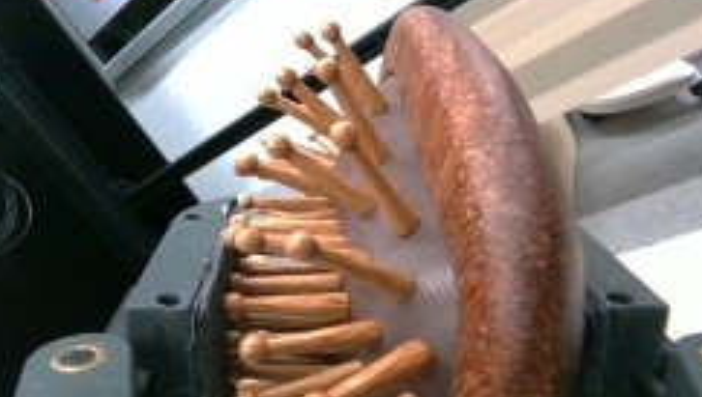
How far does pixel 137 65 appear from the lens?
4.975 ft

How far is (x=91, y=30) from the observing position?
59.07 inches

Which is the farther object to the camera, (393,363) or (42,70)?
(42,70)

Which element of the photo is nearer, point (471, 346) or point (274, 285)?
point (471, 346)

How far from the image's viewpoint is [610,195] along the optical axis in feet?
5.176

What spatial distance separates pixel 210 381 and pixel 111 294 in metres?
1.494

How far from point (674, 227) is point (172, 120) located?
117.4 centimetres

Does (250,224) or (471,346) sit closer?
(471,346)

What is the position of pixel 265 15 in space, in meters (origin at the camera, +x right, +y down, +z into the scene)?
(-0.186, -0.393, 1.354)

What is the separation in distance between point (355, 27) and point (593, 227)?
2.393 feet

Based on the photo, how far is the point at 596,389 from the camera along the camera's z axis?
0.273 ft

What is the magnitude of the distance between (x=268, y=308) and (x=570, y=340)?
1.64 inches

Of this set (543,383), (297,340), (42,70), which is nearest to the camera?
(543,383)

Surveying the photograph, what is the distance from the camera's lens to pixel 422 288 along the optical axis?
0.084 m

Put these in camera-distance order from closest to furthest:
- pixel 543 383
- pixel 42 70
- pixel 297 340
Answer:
pixel 543 383, pixel 297 340, pixel 42 70

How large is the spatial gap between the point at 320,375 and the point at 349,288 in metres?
0.014

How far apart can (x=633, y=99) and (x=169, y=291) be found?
183.7cm

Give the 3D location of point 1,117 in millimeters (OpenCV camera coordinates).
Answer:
(-760, -177, 1324)

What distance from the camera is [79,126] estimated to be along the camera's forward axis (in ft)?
4.504

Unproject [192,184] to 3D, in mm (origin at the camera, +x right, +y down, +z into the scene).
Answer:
(-401, -37, 1574)

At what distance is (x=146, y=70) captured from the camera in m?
1.528

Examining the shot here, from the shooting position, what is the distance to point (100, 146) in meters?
1.385

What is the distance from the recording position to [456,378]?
7.0cm
